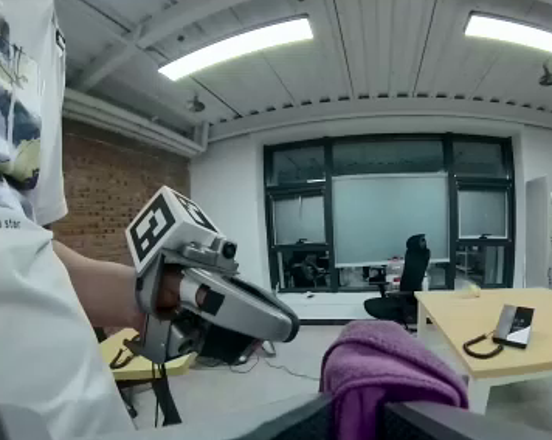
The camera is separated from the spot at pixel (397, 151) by 2.89 meters.
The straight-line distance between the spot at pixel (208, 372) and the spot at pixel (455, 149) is 3.81 meters.
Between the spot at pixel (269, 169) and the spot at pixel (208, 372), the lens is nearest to the spot at pixel (208, 372).
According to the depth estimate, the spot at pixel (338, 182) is 3.10 meters from the camera.
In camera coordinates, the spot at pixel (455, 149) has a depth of 2.58 meters.
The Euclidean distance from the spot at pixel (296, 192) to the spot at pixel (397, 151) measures 1.45 meters.
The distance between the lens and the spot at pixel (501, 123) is 2.06 meters.
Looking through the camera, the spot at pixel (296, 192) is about 3.29 meters away.
